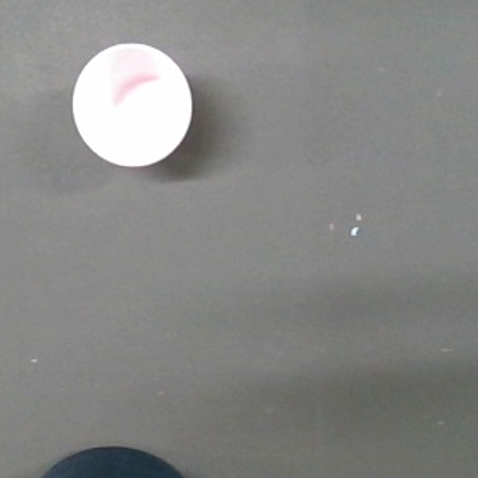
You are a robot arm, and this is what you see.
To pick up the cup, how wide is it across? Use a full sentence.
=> The span of the cup from edge to edge is 7.8 centimetres.
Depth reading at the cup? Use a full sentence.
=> The distance from the camera to the cup comes out to 48.1 centimetres.
